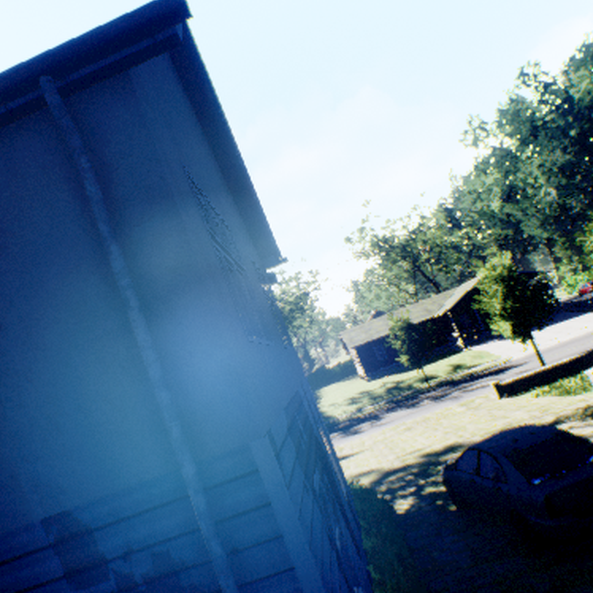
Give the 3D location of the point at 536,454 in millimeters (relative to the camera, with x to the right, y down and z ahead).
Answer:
(4196, 2794, 9490)

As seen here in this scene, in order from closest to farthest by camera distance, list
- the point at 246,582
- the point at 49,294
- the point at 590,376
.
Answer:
the point at 246,582, the point at 49,294, the point at 590,376

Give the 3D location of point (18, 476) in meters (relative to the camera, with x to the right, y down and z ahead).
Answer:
(-2.24, 1.44, 3.87)

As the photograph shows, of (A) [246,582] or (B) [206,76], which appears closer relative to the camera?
(A) [246,582]

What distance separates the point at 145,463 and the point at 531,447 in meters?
8.07

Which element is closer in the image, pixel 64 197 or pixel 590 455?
pixel 64 197

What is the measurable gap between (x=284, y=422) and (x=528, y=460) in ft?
19.6

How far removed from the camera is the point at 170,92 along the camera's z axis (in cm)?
729

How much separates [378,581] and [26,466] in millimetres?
6544

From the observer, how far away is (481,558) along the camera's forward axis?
31.4 feet

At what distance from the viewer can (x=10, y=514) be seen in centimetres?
384

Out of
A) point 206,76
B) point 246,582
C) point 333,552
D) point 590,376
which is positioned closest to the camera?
point 246,582

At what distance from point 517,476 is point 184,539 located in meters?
7.30

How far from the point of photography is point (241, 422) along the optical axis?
3844 millimetres

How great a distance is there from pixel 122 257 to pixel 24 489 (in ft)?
6.60

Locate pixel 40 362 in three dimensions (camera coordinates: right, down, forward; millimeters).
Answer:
(-2107, 538, 3963)

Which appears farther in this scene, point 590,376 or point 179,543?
point 590,376

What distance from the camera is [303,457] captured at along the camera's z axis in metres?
5.94

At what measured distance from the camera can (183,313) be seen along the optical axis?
13.0 feet

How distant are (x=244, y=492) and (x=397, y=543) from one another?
743 cm

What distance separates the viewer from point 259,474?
3795 mm

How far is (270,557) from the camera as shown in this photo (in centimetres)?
372

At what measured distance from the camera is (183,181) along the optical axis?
4.94 meters
